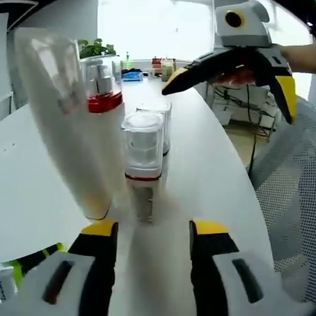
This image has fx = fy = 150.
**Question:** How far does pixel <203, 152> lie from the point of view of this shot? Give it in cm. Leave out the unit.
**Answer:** 27.7

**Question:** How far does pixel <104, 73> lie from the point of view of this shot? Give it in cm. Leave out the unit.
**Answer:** 10.5

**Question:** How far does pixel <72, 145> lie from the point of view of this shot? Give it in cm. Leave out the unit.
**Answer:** 7.6

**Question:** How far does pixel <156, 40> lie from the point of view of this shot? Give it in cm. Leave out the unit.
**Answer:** 170.0

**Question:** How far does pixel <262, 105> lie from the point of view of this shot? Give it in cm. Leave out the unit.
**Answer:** 182.1

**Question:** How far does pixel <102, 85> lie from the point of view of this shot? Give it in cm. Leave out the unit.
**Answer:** 10.9

